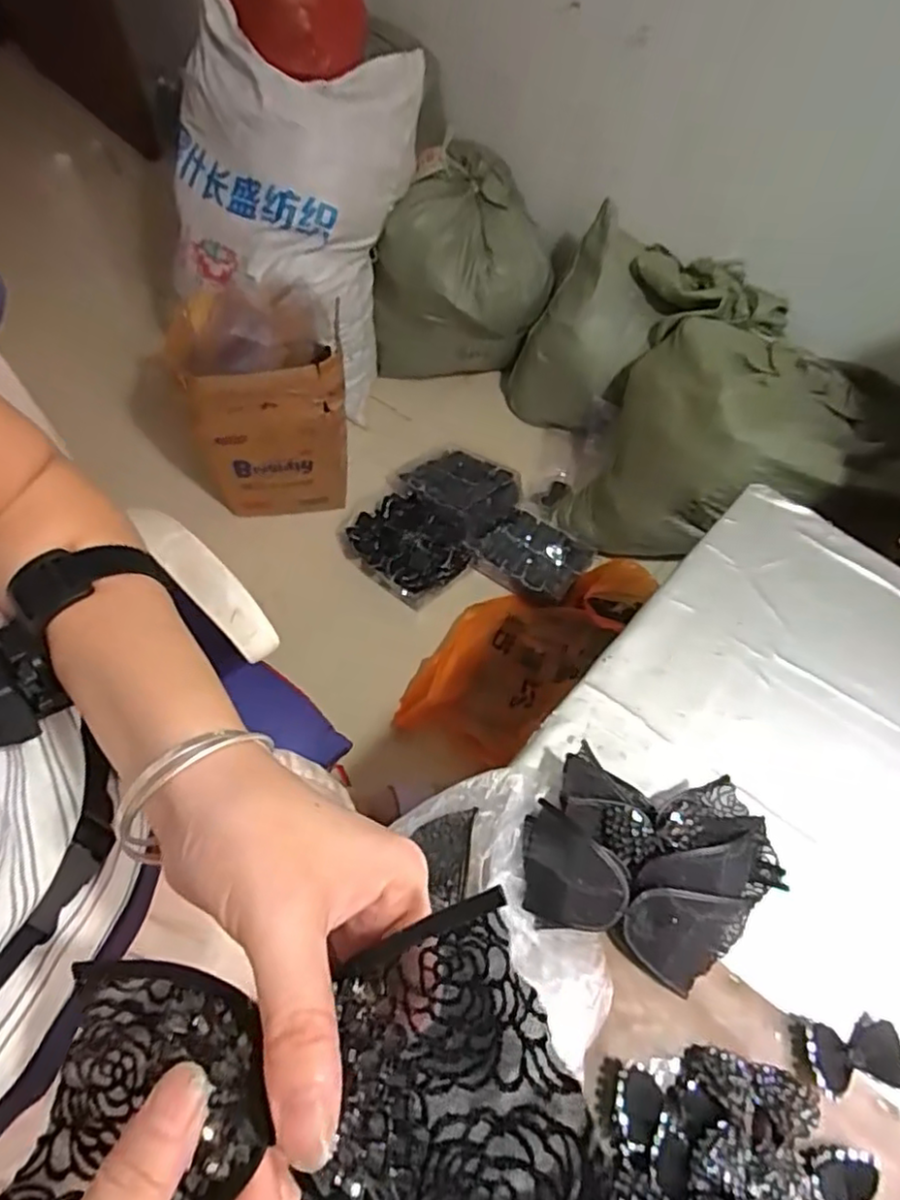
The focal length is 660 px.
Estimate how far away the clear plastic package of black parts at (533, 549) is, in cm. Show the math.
Endpoints: (487, 531), (572, 585)
Physical size: about 24.1 cm
Size in pixels = sqrt((572 - 487)^2 + (585 - 531)^2) = 101 px
Distance from the camera = focal length * physical size / size in pixels = 660 * 24.1 / 101 = 157.5 cm
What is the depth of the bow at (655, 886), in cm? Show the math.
Endpoints: (526, 817), (746, 926)
Physical size: about 22.7 cm
Size in pixels = sqrt((746 - 526)^2 + (926 - 817)^2) = 246 px
Distance from the camera = focal length * physical size / size in pixels = 660 * 22.7 / 246 = 60.9 cm
